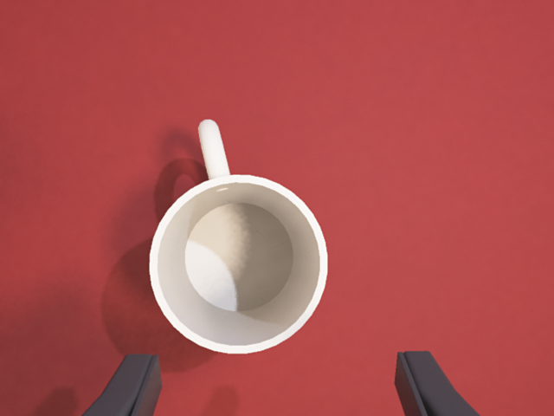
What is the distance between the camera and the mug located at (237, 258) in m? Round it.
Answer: I'd say 0.29m.
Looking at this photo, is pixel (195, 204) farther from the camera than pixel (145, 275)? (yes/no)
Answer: no
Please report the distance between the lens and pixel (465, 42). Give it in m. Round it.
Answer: Depth: 0.32m.
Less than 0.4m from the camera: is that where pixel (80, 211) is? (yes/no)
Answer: yes
